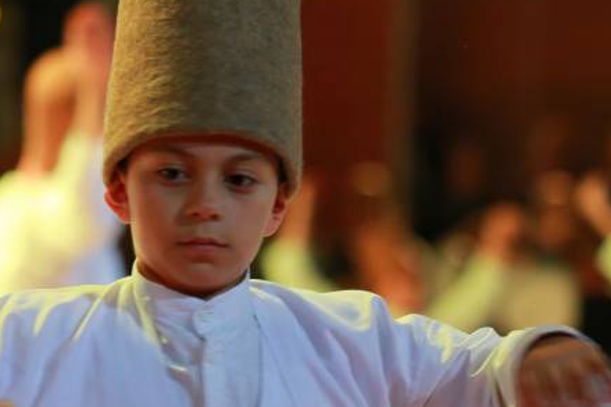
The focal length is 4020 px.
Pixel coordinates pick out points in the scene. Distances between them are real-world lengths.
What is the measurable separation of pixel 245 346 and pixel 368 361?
194 millimetres

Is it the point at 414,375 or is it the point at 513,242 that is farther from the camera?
the point at 513,242

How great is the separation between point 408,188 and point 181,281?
17.3 m

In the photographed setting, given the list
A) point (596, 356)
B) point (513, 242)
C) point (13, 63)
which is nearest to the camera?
point (596, 356)

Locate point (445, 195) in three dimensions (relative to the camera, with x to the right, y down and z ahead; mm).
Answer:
(735, -44, 21207)

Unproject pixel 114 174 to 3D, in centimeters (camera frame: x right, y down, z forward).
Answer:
(-25, -4, 534)

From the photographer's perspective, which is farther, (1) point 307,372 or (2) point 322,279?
(2) point 322,279

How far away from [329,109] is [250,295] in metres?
17.9

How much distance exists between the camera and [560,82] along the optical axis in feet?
76.2

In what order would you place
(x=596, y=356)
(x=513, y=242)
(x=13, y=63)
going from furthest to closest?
1. (x=13, y=63)
2. (x=513, y=242)
3. (x=596, y=356)

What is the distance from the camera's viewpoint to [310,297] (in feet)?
18.1

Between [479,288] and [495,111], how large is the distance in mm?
8893

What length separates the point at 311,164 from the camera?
23022 millimetres

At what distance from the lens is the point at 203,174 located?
5.15 metres

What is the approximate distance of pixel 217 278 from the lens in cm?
521

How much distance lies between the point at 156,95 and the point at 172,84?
0.10 feet

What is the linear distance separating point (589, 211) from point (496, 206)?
6.74m

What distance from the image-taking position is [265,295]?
17.9 ft

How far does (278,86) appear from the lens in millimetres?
5215

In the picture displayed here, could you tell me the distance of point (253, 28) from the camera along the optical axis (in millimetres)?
5172

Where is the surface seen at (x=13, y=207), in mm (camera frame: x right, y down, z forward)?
(-725, 10, 9964)

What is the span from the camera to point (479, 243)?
1829 cm

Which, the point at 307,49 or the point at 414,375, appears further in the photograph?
the point at 307,49
